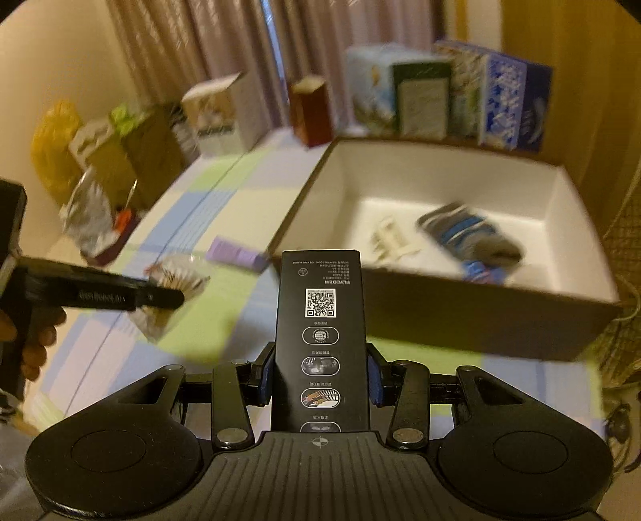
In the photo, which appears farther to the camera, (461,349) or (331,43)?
(331,43)

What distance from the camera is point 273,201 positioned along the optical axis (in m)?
0.524

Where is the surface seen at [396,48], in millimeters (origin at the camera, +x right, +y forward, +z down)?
(166, 499, -501)

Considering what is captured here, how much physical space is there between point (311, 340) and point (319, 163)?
0.288 metres

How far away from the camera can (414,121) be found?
477mm

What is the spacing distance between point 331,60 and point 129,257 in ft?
4.244

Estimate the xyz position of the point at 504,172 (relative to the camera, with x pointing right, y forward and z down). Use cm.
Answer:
(26.3, 35.1, -14.9)

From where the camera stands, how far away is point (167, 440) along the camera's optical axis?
0.167 feet

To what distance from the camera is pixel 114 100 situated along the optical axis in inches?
54.25

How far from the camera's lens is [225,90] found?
0.541 metres

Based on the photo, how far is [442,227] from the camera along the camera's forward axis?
1.246 ft

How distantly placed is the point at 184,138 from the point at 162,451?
1.688 m

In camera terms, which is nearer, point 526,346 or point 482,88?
point 526,346

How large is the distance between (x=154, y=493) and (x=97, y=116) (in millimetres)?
2127

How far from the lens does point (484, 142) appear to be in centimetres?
50.9

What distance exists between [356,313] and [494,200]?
382 millimetres

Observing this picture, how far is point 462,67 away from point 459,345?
55.6 centimetres

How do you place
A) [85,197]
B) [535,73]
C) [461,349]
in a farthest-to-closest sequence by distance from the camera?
1. [85,197]
2. [535,73]
3. [461,349]

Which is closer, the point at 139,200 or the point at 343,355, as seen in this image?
the point at 343,355

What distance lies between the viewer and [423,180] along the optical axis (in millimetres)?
415

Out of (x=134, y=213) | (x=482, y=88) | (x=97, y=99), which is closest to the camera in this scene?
(x=482, y=88)

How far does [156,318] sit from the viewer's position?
23.4 centimetres

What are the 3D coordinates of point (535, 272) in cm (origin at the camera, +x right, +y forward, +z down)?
(29.3, 33.1, -0.7)
